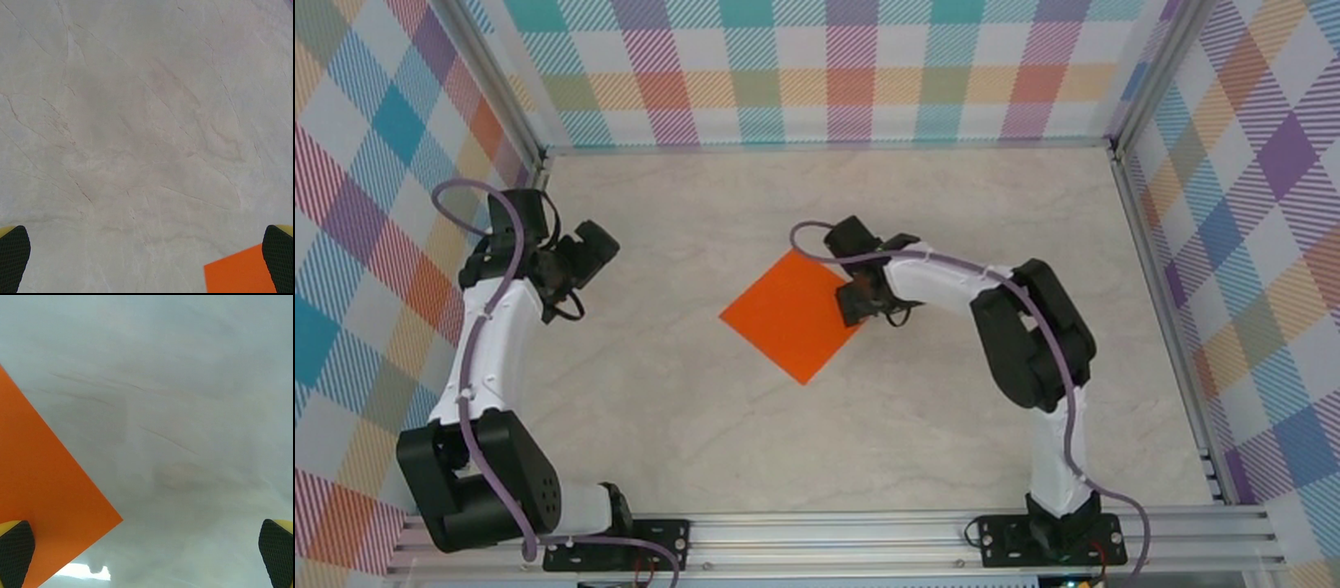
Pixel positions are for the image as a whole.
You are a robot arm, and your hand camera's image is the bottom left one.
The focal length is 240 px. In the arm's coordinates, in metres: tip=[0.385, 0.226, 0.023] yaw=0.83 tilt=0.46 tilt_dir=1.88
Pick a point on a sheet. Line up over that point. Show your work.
Sheet: pixel (4, 460)
Spot straight below the gripper: (140, 522)
Offset right in the image: about -0.052 m
Offset up in the image: about 0.030 m
Image right, in the arm's axes = (cos(yaw), sin(yaw)) = (cos(0.83), sin(0.83)) = (0.675, 0.738)
Image up, in the arm's axes = (-sin(yaw), cos(yaw)) = (-0.738, 0.675)
Move = offset right * image right + offset up * image up = -0.052 * (0.675, 0.738) + 0.030 * (-0.738, 0.675) = (-0.057, -0.018) m
New position = tip + move = (0.385, 0.226) + (-0.057, -0.018) = (0.328, 0.208) m
Distance to move = sqrt((-0.057)^2 + (-0.018)^2) = 0.060 m
Lined up already (within 0.02 m)? 0.060 >= 0.02, so no
